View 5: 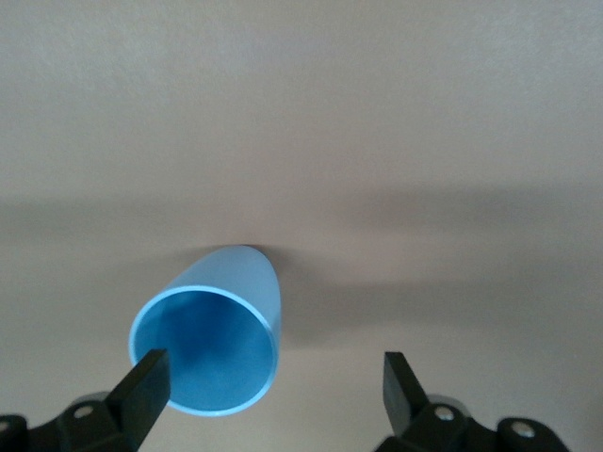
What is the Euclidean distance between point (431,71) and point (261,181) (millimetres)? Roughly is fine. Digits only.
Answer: 141
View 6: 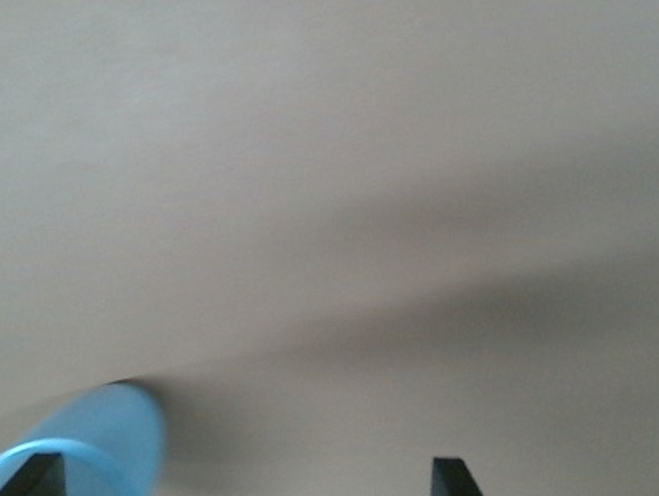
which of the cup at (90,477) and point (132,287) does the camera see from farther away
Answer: point (132,287)
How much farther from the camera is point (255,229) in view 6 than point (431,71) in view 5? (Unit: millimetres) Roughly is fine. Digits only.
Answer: 119
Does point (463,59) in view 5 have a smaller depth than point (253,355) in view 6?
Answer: Yes.
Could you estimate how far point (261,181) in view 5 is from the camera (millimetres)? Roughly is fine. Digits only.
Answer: 271
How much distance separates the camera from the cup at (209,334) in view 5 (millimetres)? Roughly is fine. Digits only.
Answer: 253
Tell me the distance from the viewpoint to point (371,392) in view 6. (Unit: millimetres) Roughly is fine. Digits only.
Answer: 388
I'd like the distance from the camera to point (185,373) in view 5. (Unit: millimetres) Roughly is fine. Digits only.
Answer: 216
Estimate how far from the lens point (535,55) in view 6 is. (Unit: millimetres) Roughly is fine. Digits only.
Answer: 348
